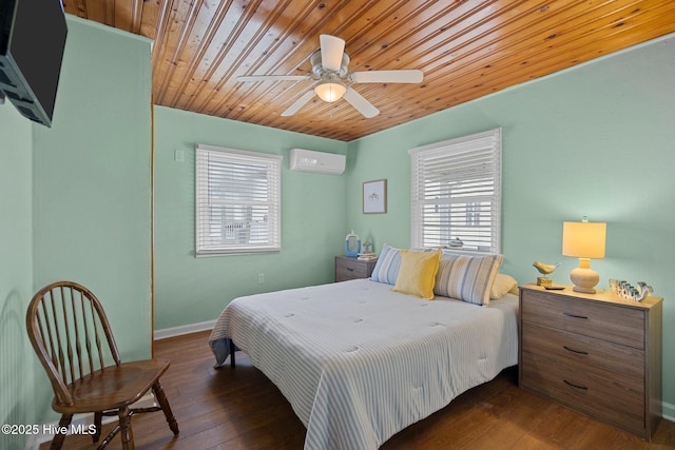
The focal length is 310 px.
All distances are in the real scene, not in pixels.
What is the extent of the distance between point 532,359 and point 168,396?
2.67 meters

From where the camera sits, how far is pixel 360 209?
178 inches

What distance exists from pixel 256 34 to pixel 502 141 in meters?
2.33

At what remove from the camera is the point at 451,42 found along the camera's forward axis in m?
2.10

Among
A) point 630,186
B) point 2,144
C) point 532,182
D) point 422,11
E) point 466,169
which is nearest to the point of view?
point 2,144

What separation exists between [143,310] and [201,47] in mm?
1858

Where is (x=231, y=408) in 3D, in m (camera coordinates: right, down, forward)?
(-0.72, 1.24, 2.09)

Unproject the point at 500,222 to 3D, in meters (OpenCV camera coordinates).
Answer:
(1.55, -0.02, 2.96)

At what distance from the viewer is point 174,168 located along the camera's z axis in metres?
3.42

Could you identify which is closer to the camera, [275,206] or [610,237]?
[610,237]

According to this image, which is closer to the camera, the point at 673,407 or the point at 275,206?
the point at 673,407

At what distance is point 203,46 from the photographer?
217cm

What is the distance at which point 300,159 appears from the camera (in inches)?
161

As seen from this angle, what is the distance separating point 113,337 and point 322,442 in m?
1.43

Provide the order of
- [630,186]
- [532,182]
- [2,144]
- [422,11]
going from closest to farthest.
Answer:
[2,144], [422,11], [630,186], [532,182]

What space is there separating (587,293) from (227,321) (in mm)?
2694

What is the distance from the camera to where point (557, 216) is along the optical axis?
2.57 meters

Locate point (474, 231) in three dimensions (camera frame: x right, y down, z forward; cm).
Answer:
(141, 7, 319)

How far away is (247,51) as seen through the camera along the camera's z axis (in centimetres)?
222

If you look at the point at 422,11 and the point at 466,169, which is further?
the point at 466,169

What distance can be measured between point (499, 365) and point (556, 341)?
0.42 m

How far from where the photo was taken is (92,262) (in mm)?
1930

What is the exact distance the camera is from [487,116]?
306 cm
